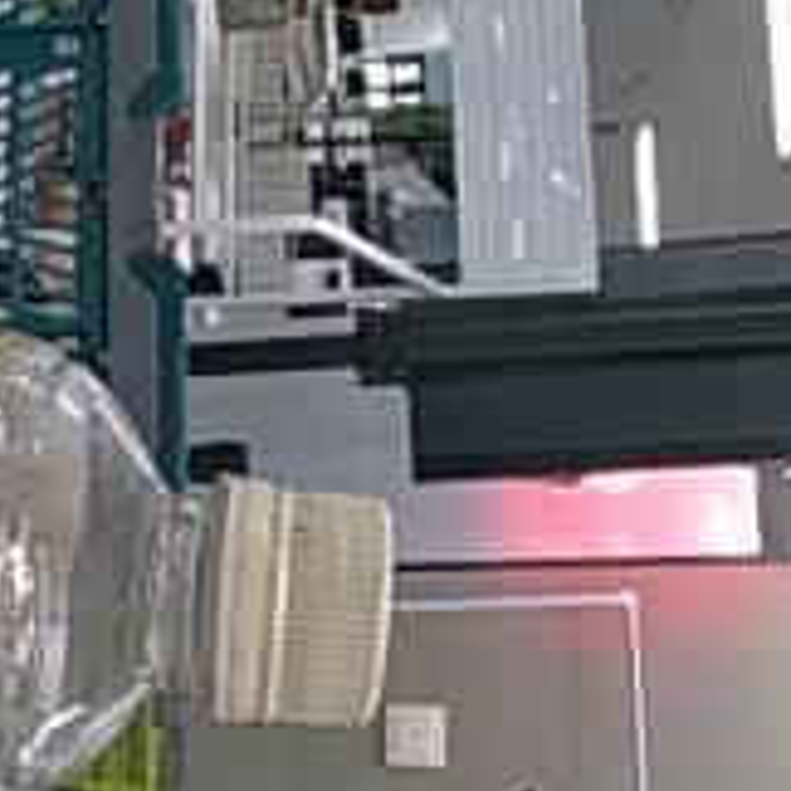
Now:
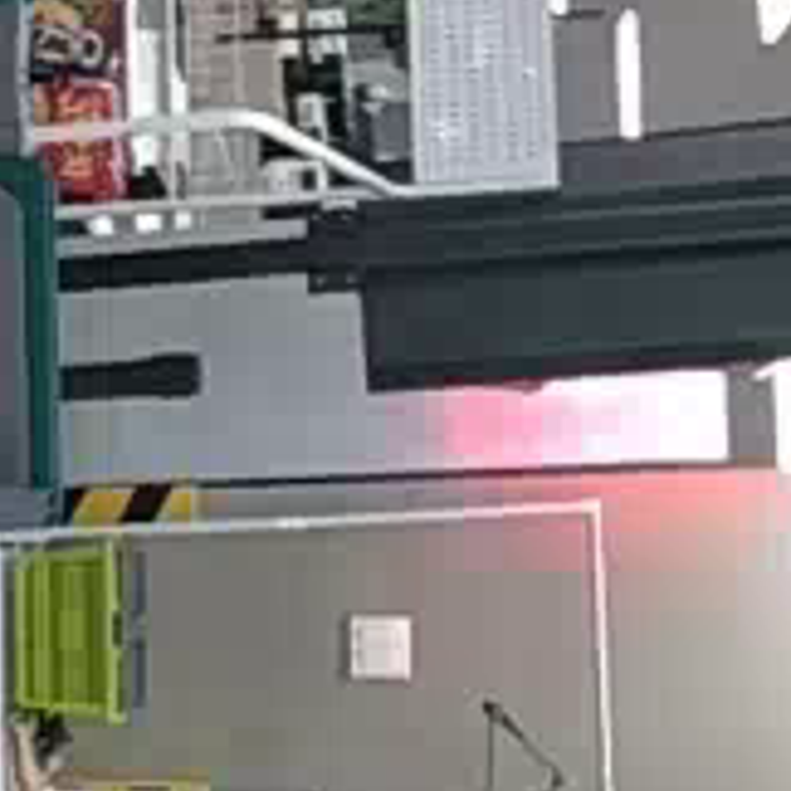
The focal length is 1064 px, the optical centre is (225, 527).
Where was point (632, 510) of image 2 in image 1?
[664, 603]
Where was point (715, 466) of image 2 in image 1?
[745, 561]
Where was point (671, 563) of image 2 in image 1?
[706, 657]
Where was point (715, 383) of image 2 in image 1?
[744, 481]
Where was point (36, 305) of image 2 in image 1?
[169, 388]
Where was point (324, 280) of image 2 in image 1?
[374, 374]
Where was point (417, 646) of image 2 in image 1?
[452, 736]
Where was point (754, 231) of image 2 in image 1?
[789, 334]
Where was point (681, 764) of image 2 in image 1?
out of view
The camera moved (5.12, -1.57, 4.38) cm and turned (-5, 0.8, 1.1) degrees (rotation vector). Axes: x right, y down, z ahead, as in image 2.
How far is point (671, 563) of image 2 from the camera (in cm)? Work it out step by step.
In image 1: (706, 657)
Lens distortion: small
With the camera's turn undone = (706, 657) rotated by (5, -0.8, -1.1) degrees = (687, 554)
Shift in x = 687 - 671 = 16 px
Pixels from centre = 687 - 225 = 462 px
Depth = (focal length × move right - pixels from centre × move ahead) / shift = (1064 × 5.12 - 462 × 4.38) / 16 = (5447.68 - 2023.56) / 16 = 3424.12 / 16 = 214.0 cm
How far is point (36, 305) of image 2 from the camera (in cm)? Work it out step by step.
In image 1: (169, 388)
Lens distortion: small
With the camera's turn undone = (169, 388) rotated by (5, -0.8, -1.1) degrees = (150, 293)
Shift in x = 150 - 36 = 114 px
Pixels from centre = 150 - 225 = -75 px
Depth = (focal length × move right - pixels from centre × move ahead) / shift = (1064 × 5.12 - (-75) × 4.38) / 114 = (5447.68 - (-328.5)) / 114 = 5776.18 / 114 = 50.7 cm
